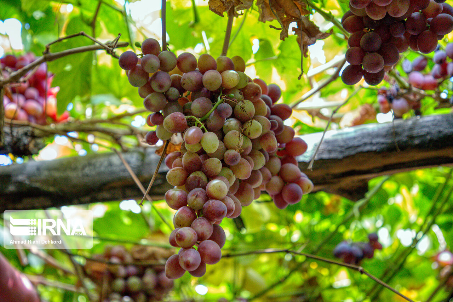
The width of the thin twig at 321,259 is 4 mm.
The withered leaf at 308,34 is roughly 59 mm across.
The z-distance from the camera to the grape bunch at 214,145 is 476 mm.
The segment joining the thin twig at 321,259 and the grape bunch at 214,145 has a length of 234 mm.
